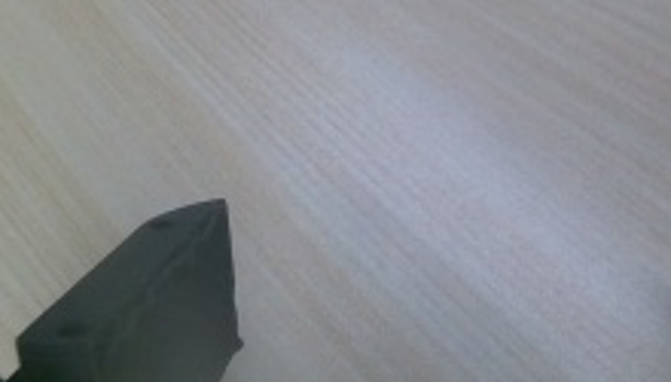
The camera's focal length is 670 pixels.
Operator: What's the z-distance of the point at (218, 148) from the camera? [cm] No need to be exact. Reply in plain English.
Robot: In camera coordinates, the point at (218, 148) has a depth of 15 centimeters.
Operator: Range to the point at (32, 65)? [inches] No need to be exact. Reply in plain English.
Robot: From the viewpoint of this photo, the point at (32, 65) is 7 inches away.
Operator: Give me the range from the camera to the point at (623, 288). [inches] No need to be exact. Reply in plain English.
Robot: The point at (623, 288) has a depth from the camera of 5 inches.
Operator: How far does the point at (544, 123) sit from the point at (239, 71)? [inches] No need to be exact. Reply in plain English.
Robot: Straight-line distance, the point at (239, 71) to the point at (544, 123): 3 inches.
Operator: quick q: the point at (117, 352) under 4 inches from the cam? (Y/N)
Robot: Y
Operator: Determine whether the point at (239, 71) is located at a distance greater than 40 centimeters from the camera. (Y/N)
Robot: N
